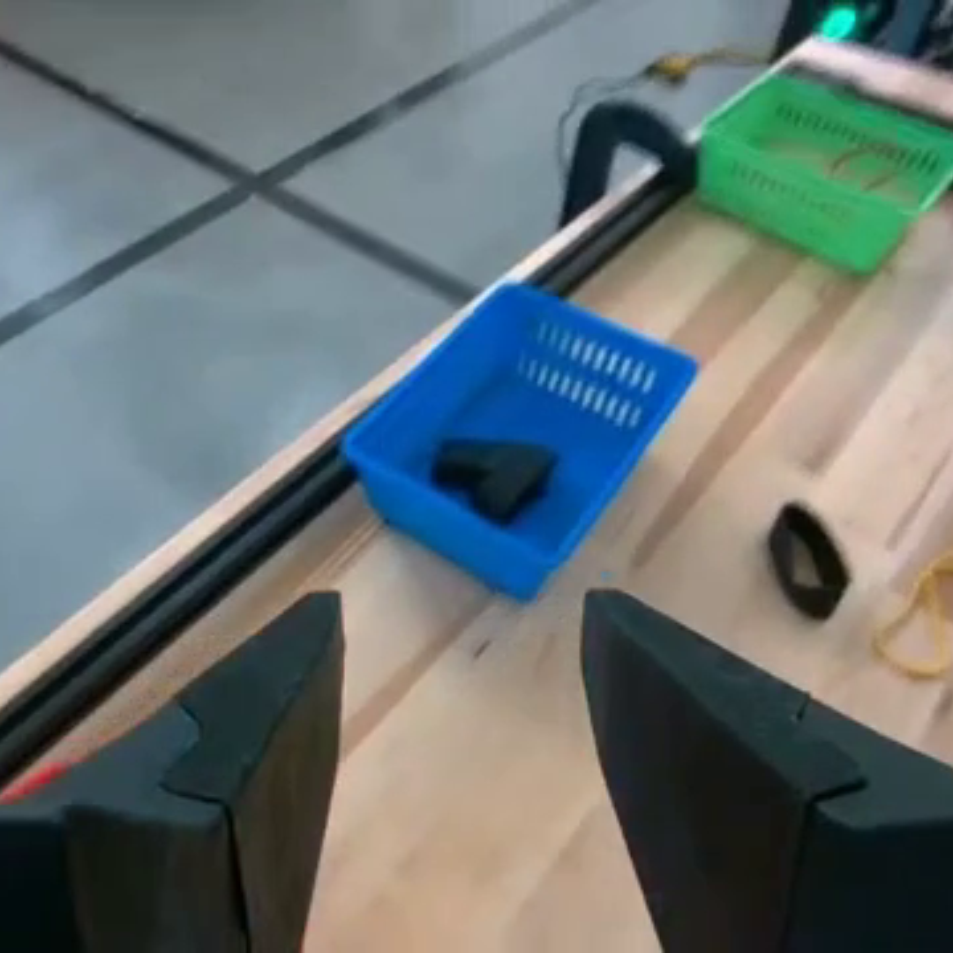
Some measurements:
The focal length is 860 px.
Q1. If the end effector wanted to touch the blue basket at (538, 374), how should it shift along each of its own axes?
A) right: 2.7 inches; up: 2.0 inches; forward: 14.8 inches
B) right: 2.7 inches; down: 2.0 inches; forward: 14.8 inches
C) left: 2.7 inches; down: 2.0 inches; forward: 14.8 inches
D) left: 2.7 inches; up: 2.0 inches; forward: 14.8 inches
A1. B

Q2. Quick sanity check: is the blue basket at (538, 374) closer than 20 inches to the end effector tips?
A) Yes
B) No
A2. A

